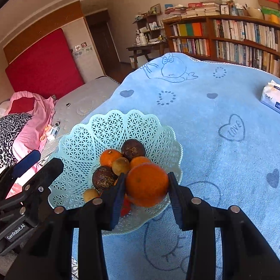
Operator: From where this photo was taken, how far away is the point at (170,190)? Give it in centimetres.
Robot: 9.8 centimetres
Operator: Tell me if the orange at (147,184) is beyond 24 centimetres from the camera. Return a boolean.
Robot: False
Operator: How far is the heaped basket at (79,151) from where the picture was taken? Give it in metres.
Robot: 0.239 metres
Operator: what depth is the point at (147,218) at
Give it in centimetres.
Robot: 12.5 centimetres
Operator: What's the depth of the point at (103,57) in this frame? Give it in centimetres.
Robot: 436.7 centimetres
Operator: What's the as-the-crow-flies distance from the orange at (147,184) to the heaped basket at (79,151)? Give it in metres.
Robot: 0.187 metres
